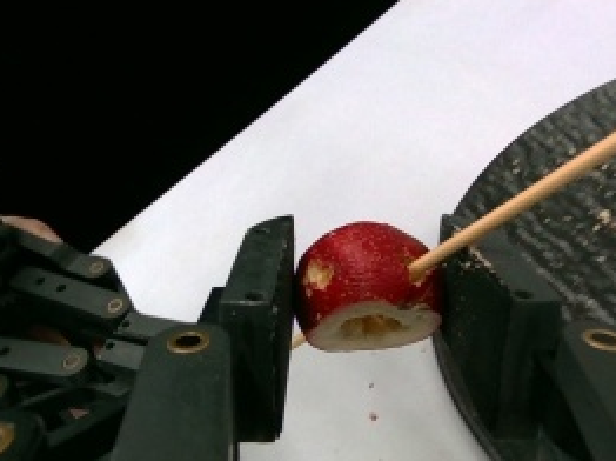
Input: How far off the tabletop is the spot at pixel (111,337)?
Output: It's 79 mm up.
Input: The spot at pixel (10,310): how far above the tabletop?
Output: Its height is 102 mm.
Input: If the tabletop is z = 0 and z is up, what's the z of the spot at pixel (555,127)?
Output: Its height is 23 mm.
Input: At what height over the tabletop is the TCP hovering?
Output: I'd estimate 101 mm.
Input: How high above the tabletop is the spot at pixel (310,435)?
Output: Its height is 0 mm.
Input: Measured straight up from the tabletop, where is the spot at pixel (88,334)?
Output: Its height is 81 mm.
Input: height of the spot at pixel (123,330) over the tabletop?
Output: Its height is 80 mm.
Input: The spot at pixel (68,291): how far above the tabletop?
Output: It's 97 mm up.
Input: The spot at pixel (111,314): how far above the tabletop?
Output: Its height is 85 mm.
